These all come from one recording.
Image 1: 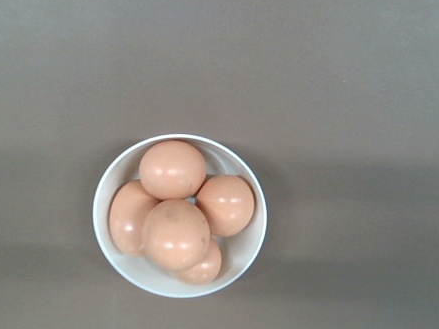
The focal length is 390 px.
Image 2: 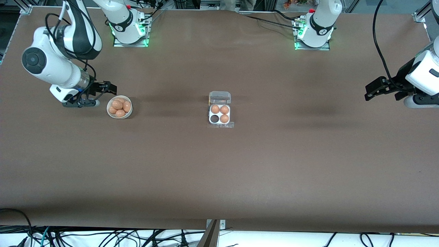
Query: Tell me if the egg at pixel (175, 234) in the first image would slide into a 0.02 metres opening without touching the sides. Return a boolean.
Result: False
